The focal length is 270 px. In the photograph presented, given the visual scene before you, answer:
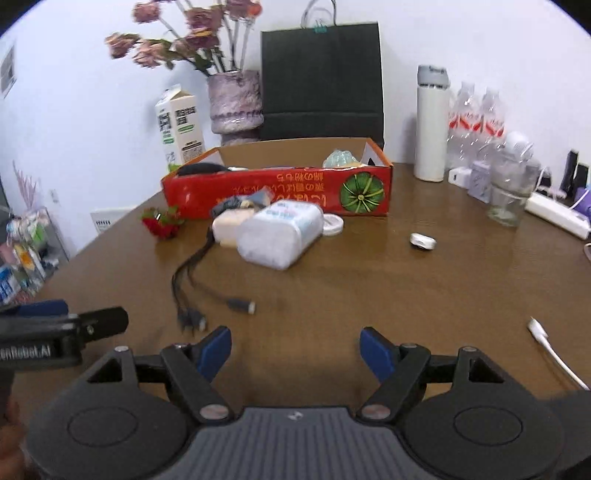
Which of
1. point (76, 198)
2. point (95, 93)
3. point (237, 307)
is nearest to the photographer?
point (237, 307)

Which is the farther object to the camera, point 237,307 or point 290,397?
point 237,307

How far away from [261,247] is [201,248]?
0.09m

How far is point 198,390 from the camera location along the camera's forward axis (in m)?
0.06

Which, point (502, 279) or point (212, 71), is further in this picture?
point (212, 71)

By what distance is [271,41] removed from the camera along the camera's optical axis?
421 mm

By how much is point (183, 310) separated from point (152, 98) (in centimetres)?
76.9

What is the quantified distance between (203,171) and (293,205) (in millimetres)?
149

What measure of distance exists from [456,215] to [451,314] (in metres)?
0.21

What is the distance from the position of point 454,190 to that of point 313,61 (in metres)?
0.37

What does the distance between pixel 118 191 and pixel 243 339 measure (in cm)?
101.0

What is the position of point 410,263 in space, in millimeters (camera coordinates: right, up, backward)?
(114, 2, -262)

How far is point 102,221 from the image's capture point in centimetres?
99.4

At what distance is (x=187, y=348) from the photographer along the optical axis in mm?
95

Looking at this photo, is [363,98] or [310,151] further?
[310,151]

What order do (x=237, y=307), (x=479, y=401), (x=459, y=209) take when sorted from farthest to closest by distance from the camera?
(x=459, y=209)
(x=237, y=307)
(x=479, y=401)

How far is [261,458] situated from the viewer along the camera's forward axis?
4.1 cm

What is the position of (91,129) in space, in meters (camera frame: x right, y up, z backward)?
(-0.796, 0.524, -0.737)

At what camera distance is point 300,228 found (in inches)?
10.17

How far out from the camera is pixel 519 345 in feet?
0.53

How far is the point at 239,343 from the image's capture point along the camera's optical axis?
0.20m

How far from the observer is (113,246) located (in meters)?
0.35

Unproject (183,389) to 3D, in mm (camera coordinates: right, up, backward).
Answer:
(-30, -33, -63)
